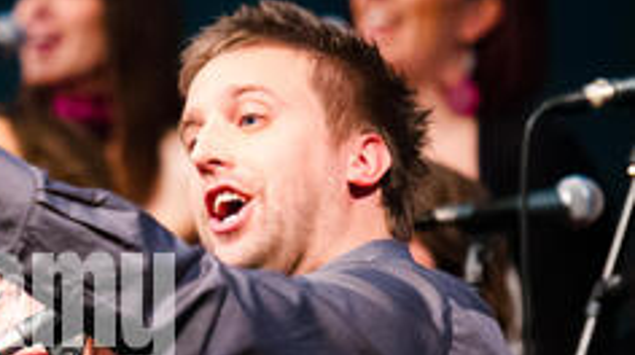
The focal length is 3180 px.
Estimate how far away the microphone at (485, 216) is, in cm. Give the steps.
Edge pixels: (419, 217), (605, 205)
Real span parallel to the image plane ≈ 29.8 cm
Apparent span = sqrt((605 - 419)^2 + (217 - 205)^2) = 186 px
Depth = focal length * real span / apparent span = 3180 * 29.8 / 186 = 509.5 cm
